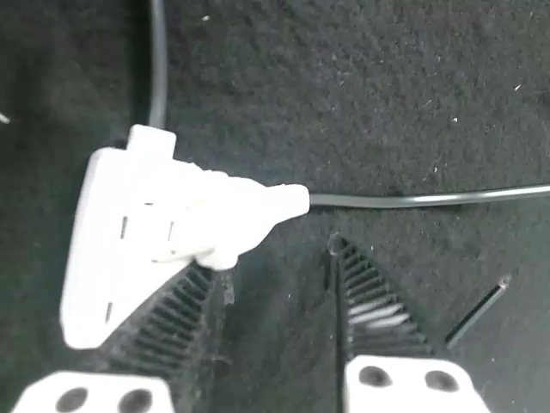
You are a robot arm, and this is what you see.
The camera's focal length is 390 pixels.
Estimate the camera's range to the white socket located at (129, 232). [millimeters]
102
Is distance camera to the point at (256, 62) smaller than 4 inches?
no
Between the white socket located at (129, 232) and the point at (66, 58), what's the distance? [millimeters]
47
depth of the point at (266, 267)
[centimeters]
14.0
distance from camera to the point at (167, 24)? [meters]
0.110
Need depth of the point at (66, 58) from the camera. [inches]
4.0
